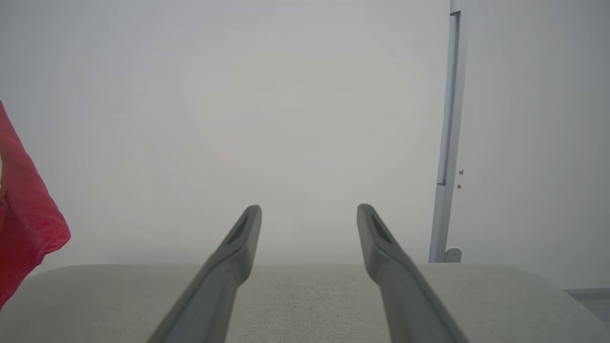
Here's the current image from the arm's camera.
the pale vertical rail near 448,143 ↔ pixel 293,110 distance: 0.373m
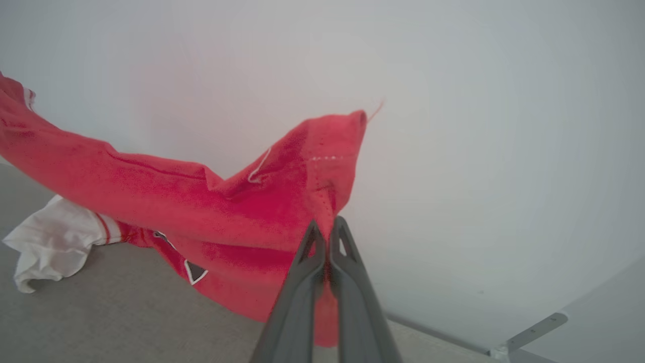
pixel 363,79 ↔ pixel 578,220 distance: 0.279m
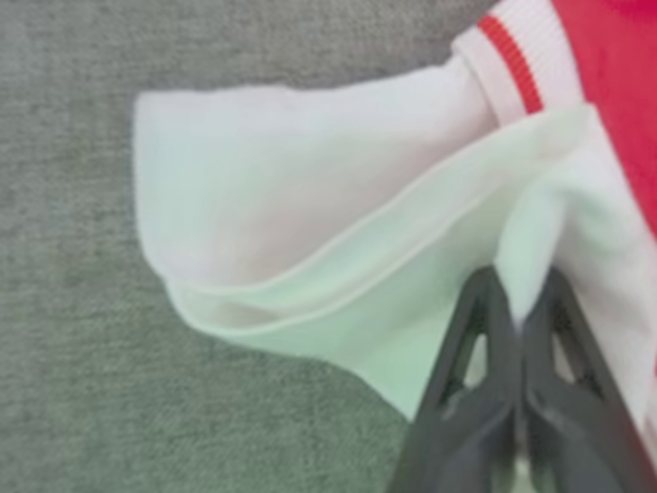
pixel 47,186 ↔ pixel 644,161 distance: 0.098m
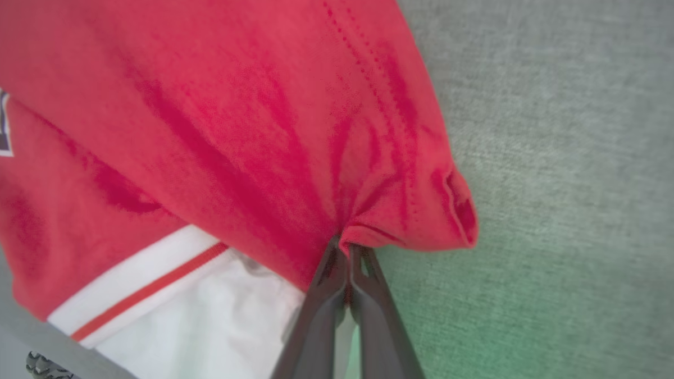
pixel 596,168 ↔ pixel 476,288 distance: 0.049m
